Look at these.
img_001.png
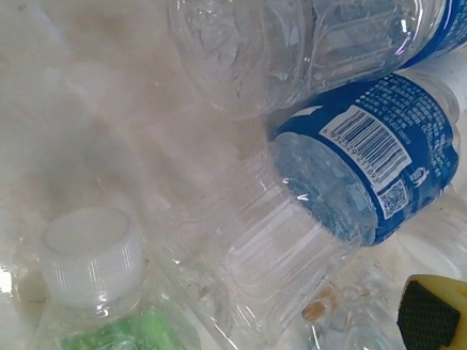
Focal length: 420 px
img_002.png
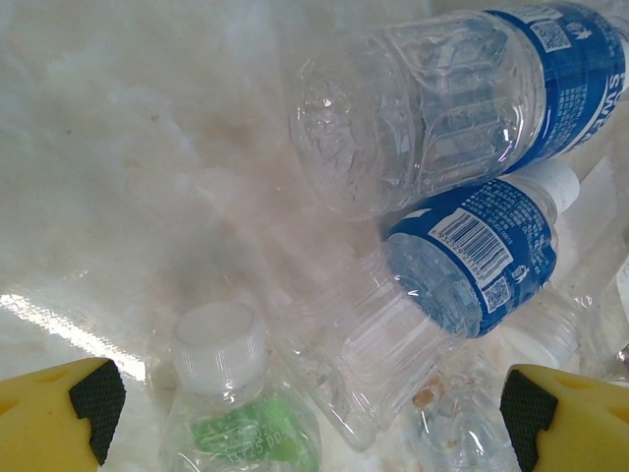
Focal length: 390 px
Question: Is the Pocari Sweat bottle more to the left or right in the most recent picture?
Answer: right

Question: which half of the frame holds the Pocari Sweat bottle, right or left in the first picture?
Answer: right

